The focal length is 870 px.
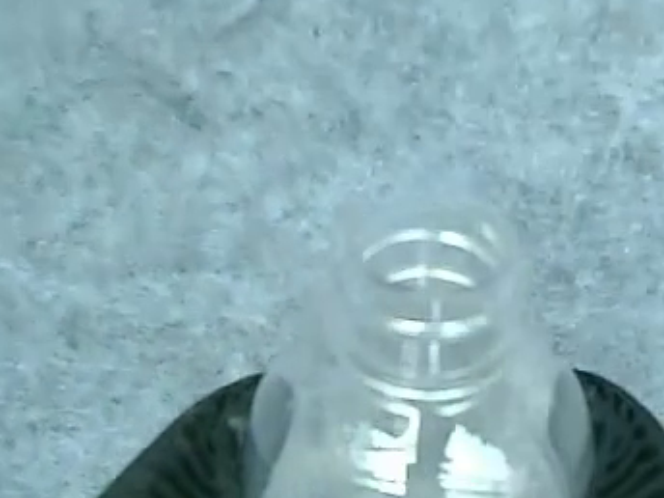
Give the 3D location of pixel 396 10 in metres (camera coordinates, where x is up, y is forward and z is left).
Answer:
(0.040, 0.144, -0.011)

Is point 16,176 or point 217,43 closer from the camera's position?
point 217,43

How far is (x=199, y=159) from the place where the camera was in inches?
6.47

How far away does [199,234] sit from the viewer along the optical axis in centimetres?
17.2

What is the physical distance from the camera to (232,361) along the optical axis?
0.186 meters

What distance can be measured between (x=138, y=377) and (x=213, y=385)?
0.052 feet

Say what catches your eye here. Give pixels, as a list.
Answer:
- uncapped bottle (425, 298)

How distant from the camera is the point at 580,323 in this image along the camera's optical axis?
16.7 cm

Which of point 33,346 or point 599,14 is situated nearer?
point 599,14

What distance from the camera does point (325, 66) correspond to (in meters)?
0.151

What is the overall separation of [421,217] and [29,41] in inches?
2.94

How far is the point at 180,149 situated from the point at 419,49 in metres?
0.048

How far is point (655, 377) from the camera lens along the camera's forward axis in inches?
6.70

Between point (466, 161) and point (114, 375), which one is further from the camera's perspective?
point (114, 375)

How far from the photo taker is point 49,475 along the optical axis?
0.209 meters

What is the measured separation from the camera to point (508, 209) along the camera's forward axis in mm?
158

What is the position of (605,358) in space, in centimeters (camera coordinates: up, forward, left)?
(-2.2, 17.0, -5.5)

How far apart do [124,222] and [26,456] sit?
0.067 meters
